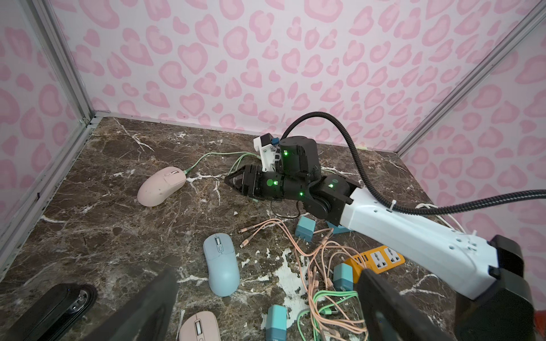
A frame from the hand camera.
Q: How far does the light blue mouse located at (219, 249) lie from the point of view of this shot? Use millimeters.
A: The camera is 377 millimeters from the light blue mouse located at (219, 249).
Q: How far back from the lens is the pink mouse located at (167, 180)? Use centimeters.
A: Roughly 43.7 centimeters from the viewpoint.
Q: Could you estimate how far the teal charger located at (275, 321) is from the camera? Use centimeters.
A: Around 32.3 centimeters.
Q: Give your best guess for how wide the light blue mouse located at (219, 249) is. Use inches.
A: Maybe 2.1 inches.
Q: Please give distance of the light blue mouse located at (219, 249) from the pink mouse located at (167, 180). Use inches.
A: Looks like 7.5 inches.
